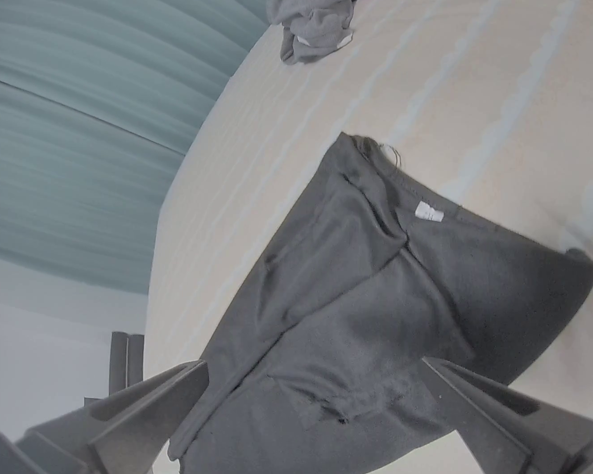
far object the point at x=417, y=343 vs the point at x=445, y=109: The point at x=445, y=109.
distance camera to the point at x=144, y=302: 215.3 cm.
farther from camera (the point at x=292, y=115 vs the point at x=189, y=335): The point at x=189, y=335.
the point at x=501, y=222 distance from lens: 10.4 cm.
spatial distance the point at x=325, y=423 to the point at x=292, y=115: 37.5 cm.
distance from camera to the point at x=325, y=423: 13.7 cm.
